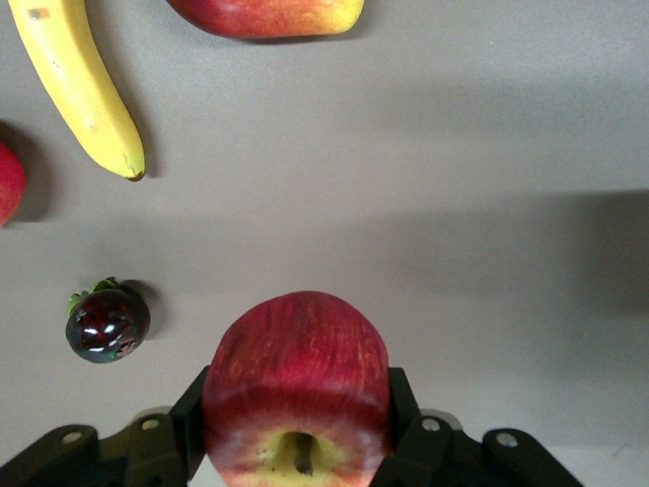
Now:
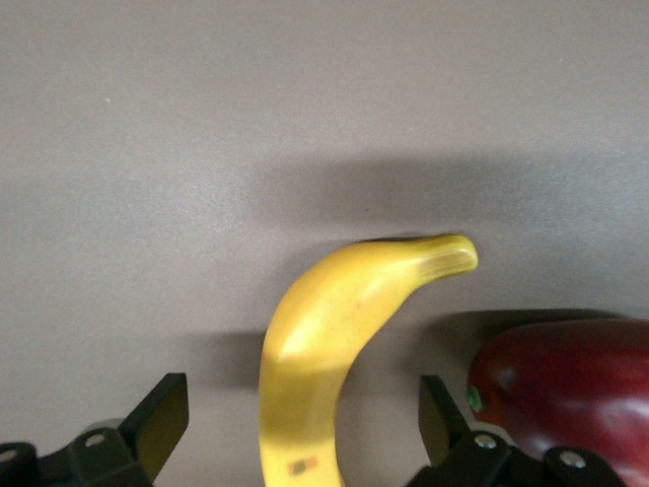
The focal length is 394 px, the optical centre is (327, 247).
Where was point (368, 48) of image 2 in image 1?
out of view
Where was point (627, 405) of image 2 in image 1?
out of view
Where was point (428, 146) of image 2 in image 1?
out of view
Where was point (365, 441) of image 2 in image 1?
[121, 47]
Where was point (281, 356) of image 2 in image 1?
out of view
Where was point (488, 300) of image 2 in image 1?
out of view
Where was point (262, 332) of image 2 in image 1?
out of view
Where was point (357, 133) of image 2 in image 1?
out of view
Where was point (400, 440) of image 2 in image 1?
[144, 45]
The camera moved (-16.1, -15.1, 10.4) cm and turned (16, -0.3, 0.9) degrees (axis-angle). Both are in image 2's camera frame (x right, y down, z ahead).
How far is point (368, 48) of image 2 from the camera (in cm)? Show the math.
Same point in image 1: out of view, so can't triangulate
Depth by eye: about 17.0 cm
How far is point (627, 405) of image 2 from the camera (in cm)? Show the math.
Same point in image 1: out of view, so can't triangulate
Depth by eye: about 12.7 cm
